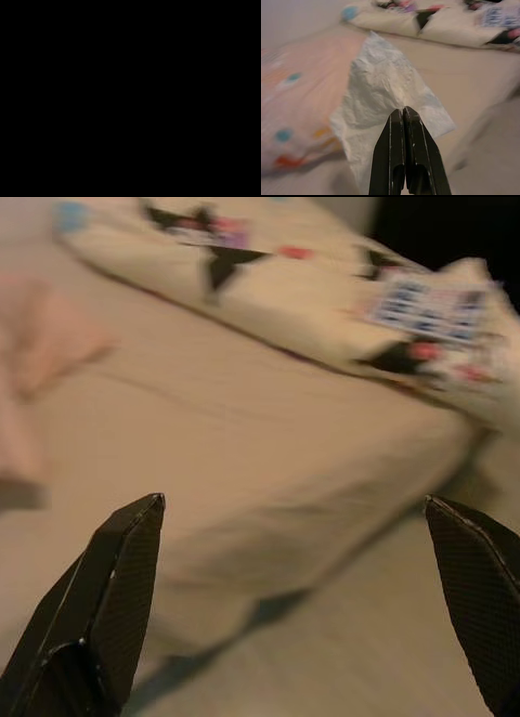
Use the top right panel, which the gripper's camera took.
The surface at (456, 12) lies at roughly 0.879 m from the camera.
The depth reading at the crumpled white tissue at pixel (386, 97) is 0.125 m.
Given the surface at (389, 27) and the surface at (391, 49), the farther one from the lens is the surface at (389, 27).
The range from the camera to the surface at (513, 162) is 0.810 m.
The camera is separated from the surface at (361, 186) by 0.118 m.
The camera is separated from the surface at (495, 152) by 0.797 m.
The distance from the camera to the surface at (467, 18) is 0.858 m.
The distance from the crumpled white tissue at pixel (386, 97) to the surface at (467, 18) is 0.932 m.
